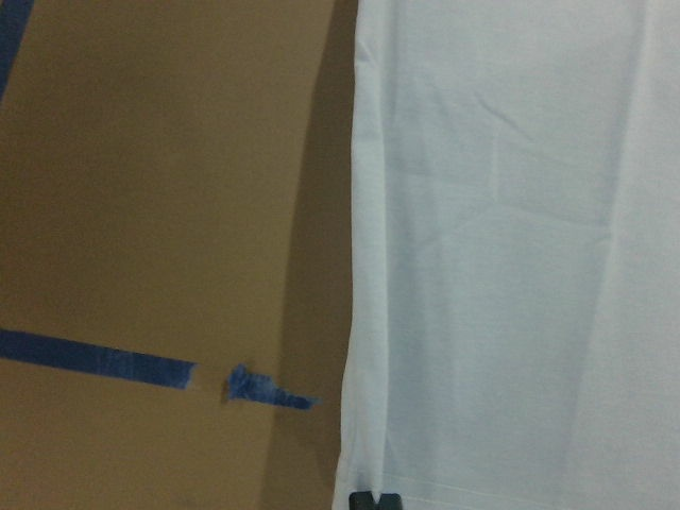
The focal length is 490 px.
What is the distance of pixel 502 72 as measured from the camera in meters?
0.24

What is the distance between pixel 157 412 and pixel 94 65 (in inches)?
5.86

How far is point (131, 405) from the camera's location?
7.74 inches

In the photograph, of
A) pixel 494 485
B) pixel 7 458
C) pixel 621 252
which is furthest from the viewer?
pixel 621 252

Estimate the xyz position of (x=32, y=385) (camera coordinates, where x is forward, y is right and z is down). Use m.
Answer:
(0.191, -0.120, 0.049)

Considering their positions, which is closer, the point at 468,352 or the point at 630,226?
the point at 468,352

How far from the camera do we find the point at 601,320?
0.24m

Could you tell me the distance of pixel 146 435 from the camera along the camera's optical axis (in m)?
0.20

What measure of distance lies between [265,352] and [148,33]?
0.486 ft

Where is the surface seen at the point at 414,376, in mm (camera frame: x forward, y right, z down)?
(220, 33, 53)

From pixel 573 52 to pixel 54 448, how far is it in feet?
0.97

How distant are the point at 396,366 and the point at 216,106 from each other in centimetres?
14.1

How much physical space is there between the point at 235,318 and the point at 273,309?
0.02 m

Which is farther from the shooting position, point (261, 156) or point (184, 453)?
point (261, 156)

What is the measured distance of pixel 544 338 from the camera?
0.767 feet

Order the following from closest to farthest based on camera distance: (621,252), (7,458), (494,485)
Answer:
(7,458)
(494,485)
(621,252)

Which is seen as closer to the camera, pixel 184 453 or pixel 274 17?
pixel 184 453

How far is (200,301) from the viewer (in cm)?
21.1

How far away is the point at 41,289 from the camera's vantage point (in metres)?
0.20

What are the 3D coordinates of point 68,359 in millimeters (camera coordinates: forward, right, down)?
(195, -108, 40)

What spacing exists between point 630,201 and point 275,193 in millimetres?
179

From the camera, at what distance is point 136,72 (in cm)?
21.5

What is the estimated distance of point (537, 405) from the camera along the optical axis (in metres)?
0.23
